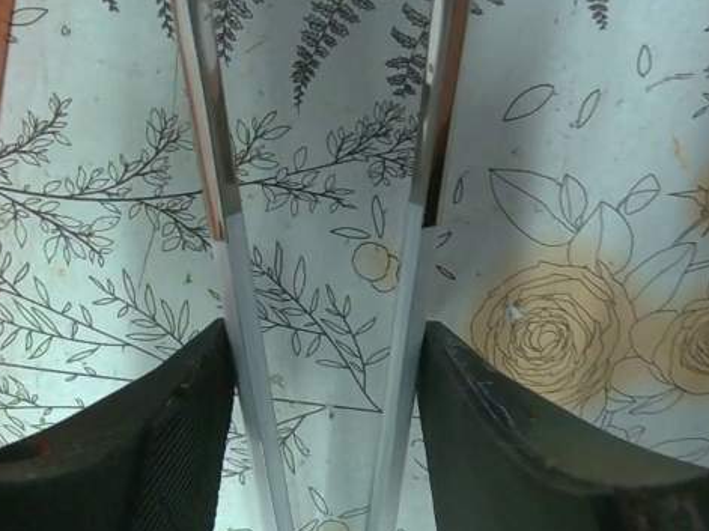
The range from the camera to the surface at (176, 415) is 92mm.
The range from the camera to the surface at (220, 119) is 142mm.
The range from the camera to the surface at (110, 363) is 158mm.
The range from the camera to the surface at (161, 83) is 139mm.
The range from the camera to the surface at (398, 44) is 140mm.
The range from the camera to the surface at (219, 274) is 151mm.
